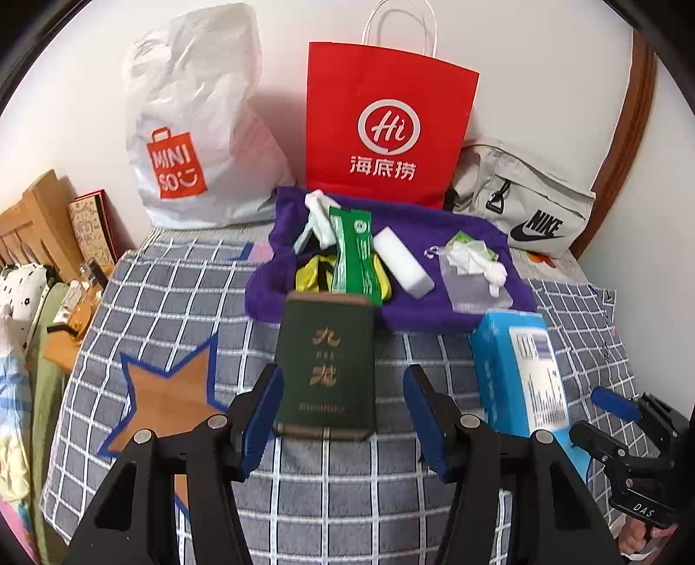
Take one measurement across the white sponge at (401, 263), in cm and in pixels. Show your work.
Actual size ~ 3.1 cm
Endpoints: (391, 272), (412, 255)
Apparent size = sqrt((412 - 391)**2 + (272 - 255)**2) = 27 px
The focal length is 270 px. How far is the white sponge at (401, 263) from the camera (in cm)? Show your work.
Depth = focal length * actual size / apparent size = 270 * 3.1 / 27 = 31.0 cm
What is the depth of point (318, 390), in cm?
18.2
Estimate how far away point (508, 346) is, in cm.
22.5
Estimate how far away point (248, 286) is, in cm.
26.8
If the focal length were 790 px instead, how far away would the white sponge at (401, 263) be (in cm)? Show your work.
Depth = focal length * actual size / apparent size = 790 * 3.1 / 27 = 90.7 cm
